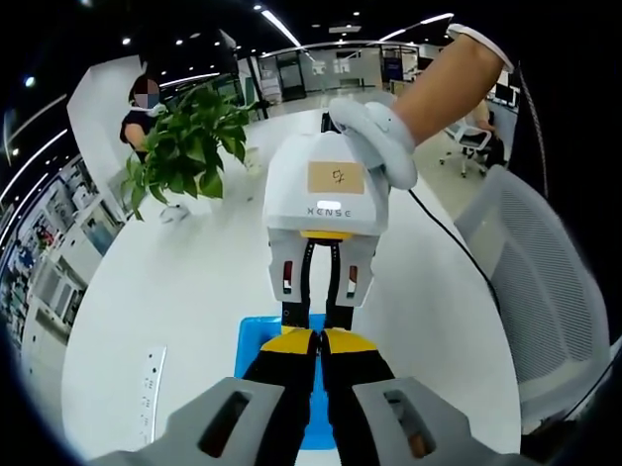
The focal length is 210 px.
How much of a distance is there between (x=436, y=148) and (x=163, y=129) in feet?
9.200

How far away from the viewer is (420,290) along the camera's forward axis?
287 millimetres

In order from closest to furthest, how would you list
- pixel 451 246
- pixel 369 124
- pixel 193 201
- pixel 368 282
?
1. pixel 369 124
2. pixel 368 282
3. pixel 451 246
4. pixel 193 201

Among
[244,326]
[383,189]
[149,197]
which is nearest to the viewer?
[383,189]

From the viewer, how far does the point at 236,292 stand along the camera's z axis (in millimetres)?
348

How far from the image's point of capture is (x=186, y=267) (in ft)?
1.359

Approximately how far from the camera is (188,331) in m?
0.296

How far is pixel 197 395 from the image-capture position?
8.26 inches

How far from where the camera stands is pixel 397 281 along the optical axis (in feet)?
1.011

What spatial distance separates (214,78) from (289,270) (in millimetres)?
6259

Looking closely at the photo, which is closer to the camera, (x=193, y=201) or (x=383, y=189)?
(x=383, y=189)

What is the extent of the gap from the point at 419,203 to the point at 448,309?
0.259 meters

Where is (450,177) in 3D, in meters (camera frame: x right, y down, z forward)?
(1.378, -0.557, 1.693)

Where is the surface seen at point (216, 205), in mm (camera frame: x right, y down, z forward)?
(-285, -84, 582)

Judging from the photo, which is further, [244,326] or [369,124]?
[244,326]

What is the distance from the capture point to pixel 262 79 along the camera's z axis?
181.94 inches

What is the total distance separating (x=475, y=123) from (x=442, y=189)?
2.636 ft

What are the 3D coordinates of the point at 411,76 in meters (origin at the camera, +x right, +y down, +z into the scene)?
(2.445, -3.886, 3.636)

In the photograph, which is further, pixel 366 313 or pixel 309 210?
pixel 366 313

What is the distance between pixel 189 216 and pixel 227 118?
0.319 metres

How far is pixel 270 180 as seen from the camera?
0.345 ft

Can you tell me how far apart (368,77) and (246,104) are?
490.1cm

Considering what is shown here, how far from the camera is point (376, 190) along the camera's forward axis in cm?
10.4
